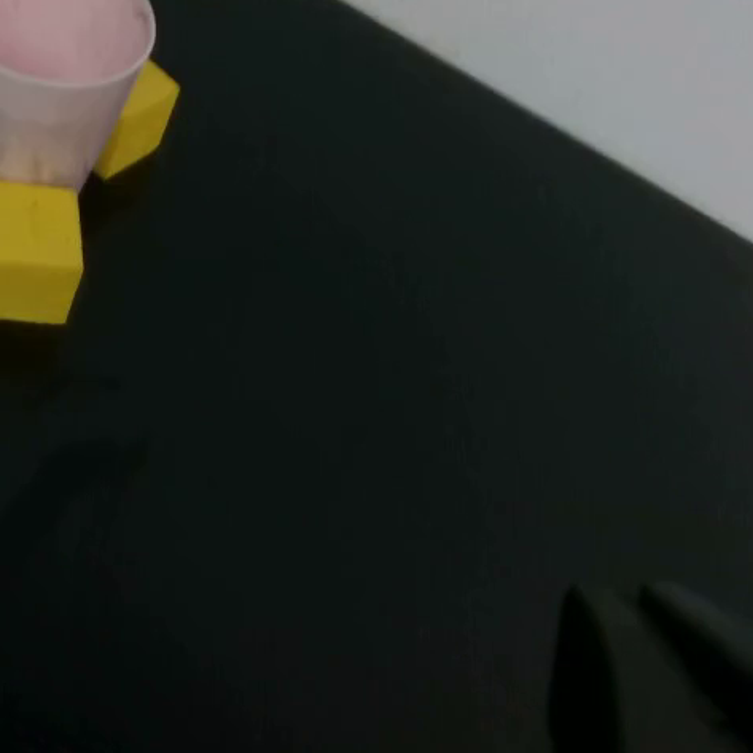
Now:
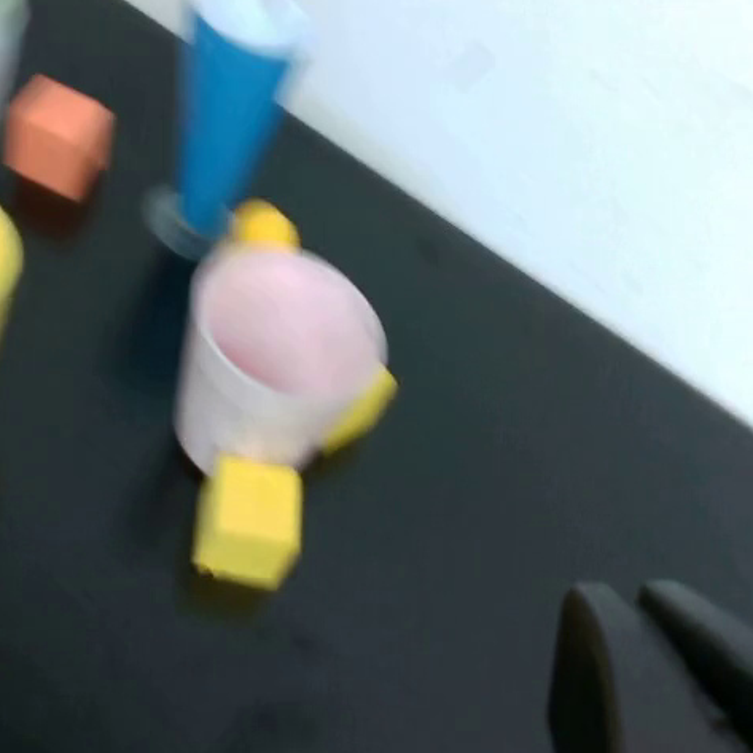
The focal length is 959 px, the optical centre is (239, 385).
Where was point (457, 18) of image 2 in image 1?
out of view
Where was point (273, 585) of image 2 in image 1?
[61, 318]
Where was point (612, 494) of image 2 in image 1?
[418, 200]
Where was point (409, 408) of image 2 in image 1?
[198, 127]
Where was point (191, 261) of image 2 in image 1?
out of view
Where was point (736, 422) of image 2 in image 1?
[533, 120]
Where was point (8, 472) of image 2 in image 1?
out of view
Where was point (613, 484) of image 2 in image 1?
[418, 190]
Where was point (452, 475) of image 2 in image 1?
[252, 194]
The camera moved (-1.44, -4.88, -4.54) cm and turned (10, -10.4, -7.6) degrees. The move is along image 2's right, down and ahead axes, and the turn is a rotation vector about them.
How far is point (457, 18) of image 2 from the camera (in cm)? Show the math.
In image 1: out of view, so can't triangulate
Estimated depth ~ 54.9 cm
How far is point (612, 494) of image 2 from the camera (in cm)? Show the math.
In image 1: (418, 200)
Lens distortion: small
Corrected for the turn = (418, 200) rotated by (-10, 10.4, 7.6) degrees = (615, 402)
Parallax in y = 402 - 494 = -92 px
Pixels from centre = 402 - 385 = 17 px
Depth = (focal length * move down - pixels from centre * move ahead) / parallax = (959 * (-4.88) - 17 * (-4.54)) / (-92) = (-4679.92 - (-77.18)) / (-92) = -4602.74 / (-92) = 50.0 cm
